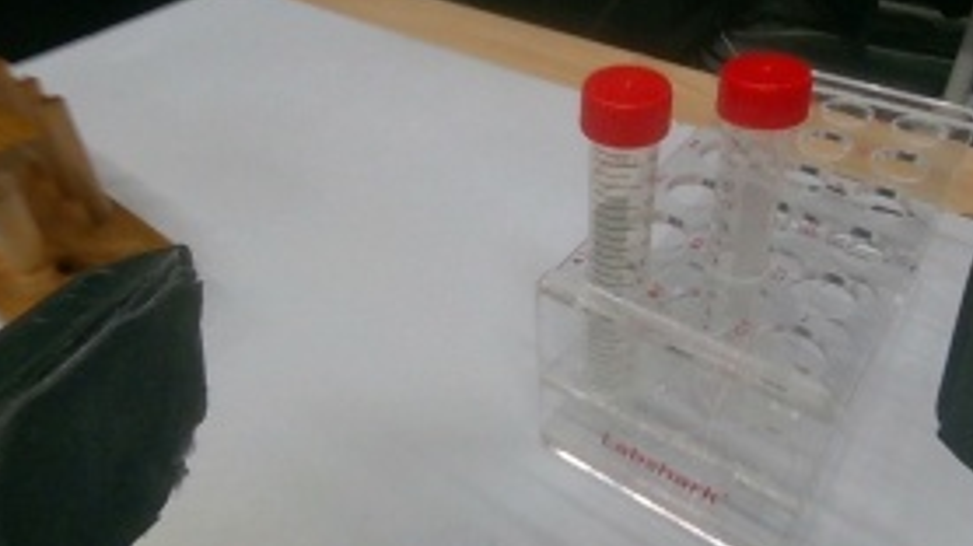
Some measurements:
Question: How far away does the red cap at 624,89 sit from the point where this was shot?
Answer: 17.1 cm.

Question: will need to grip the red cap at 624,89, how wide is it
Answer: 1.9 cm.

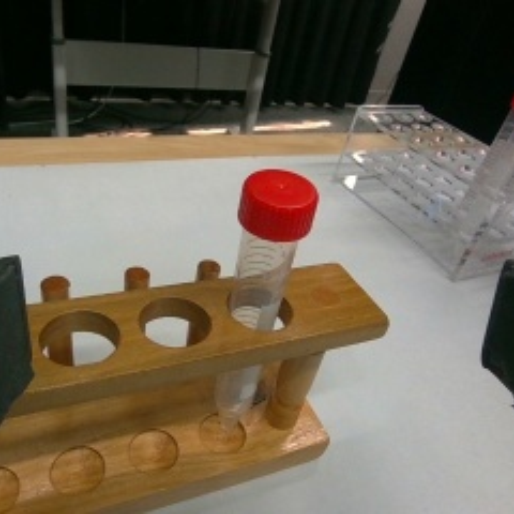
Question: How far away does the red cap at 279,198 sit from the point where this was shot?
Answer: 12.2 cm.

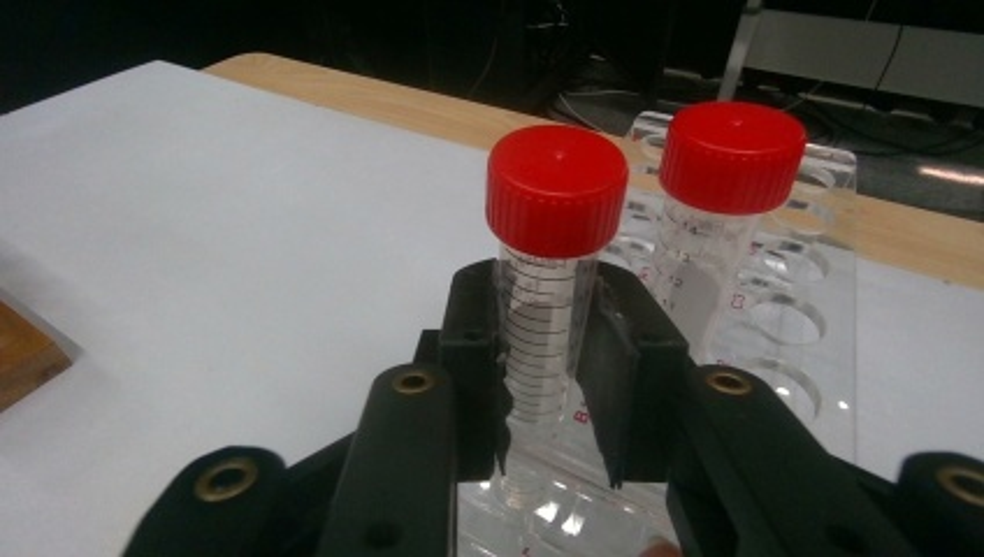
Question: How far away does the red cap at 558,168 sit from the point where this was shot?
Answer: 6.0 cm.

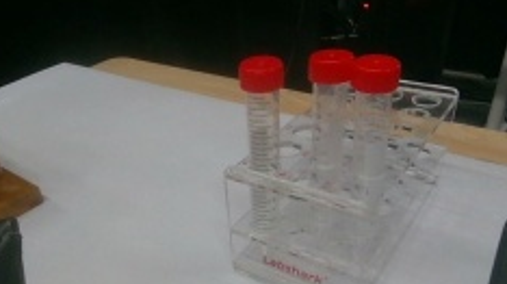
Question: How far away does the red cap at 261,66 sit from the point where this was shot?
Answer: 21.9 cm.

